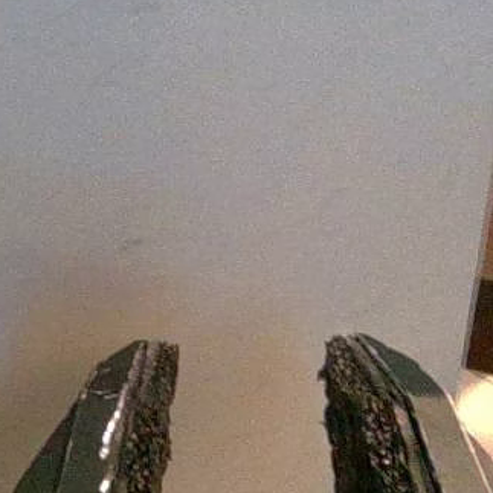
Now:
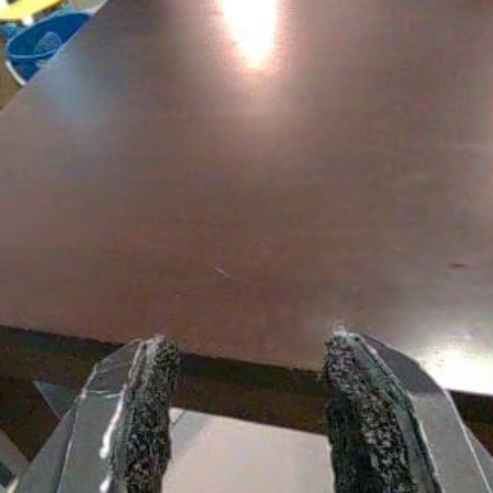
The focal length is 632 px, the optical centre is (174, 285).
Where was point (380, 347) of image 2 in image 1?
on the gripper
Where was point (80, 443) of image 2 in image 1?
on the gripper
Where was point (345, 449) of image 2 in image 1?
on the gripper
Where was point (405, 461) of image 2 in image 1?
on the gripper
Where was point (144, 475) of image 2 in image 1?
on the gripper
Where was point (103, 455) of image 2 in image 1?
on the gripper
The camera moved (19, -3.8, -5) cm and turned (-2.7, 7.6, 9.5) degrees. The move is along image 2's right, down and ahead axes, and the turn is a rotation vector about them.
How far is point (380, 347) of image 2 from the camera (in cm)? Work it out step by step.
Same point in image 1: it moves with the camera, so can't triangulate
Estimated depth ~ 10.2 cm
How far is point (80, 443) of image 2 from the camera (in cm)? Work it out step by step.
Same point in image 1: it moves with the camera, so can't triangulate
Estimated depth ~ 8.0 cm
